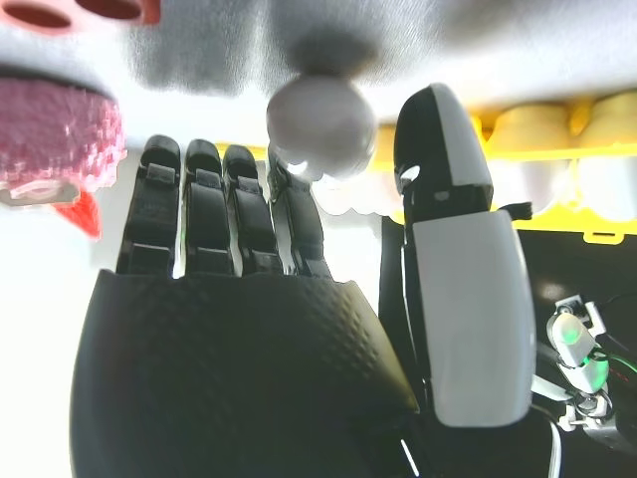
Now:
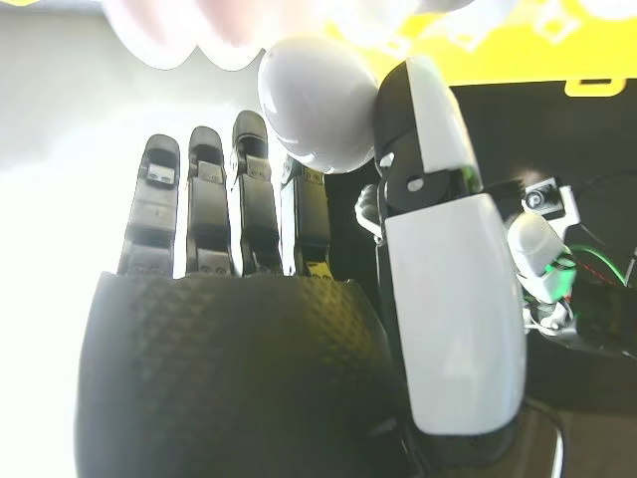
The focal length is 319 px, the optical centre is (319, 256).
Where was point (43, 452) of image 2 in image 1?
out of view
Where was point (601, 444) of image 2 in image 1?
out of view
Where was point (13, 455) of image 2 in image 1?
out of view
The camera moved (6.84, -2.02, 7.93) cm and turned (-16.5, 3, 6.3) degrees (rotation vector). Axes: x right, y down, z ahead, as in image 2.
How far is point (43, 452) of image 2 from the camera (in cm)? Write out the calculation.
Same point in image 1: out of view, so can't triangulate
Estimated depth ~ 29.9 cm
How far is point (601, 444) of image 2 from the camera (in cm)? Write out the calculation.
Same point in image 1: out of view, so can't triangulate
Estimated depth ~ 85.2 cm
